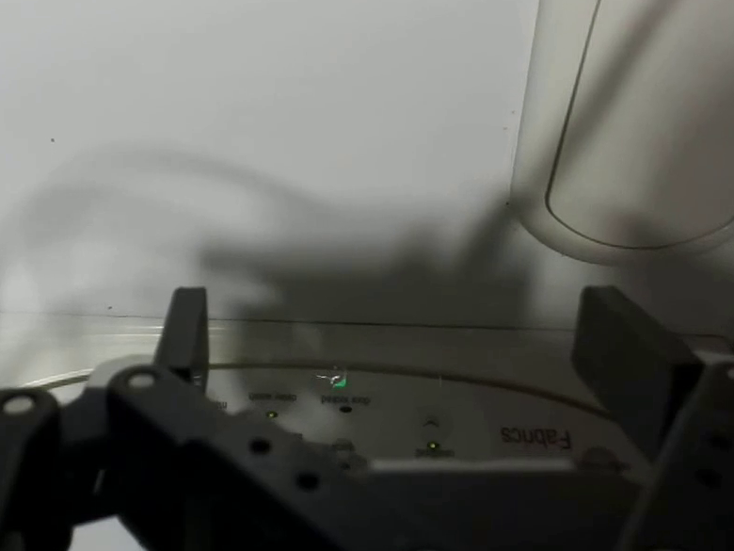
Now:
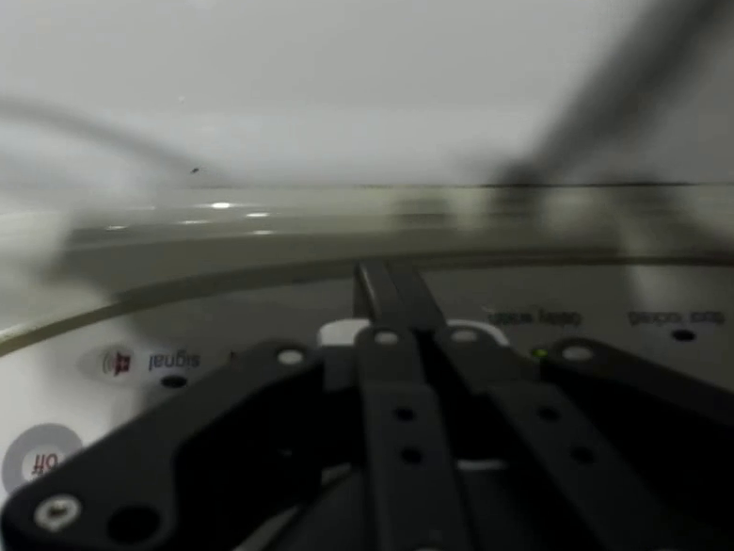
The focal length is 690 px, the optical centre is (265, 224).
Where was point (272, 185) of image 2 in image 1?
[152, 315]
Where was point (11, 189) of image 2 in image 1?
[14, 312]
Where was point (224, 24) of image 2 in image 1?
[122, 241]
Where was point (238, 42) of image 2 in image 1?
[130, 249]
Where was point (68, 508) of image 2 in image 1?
on the gripper
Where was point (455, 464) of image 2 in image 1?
on the gripper
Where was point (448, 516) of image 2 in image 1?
on the gripper
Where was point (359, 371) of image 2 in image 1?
on the gripper
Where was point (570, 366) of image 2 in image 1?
on the gripper
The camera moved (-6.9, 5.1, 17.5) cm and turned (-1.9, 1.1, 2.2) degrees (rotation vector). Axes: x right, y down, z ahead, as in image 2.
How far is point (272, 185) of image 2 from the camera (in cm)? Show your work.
Match in image 1: (152, 315)
Lens distortion: small
Without the rotation = (152, 315) rotated by (1.9, -1.1, -2.2) degrees = (142, 297)
Disparity in x = 142 − 272 = -130 px
Pixels from centre = 142 − 265 = -123 px
Depth = (focal length × move right − pixels from centre × move ahead) ÷ disparity = (690 × (-6.9) − (-123) × 17.5) ÷ (-130) = (-4761 − (-2152.5)) ÷ (-130) = -2608.5 ÷ (-130) = 20.1 cm
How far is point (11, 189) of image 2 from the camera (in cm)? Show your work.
Match in image 1: (14, 312)
Lens distortion: small
Without the rotation = (14, 312) rotated by (1.9, -1.1, -2.2) degrees = (3, 299)
Disparity in y = 299 − 189 = 110 px
Pixels from centre = 299 − 224 = 75 px
Depth = (focal length × move down − pixels from centre × move ahead) ÷ disparity = (690 × 5.1 − 75 × 17.5) ÷ 110 = (3519 − 1312.5) ÷ 110 = 2206.5 ÷ 110 = 20.1 cm
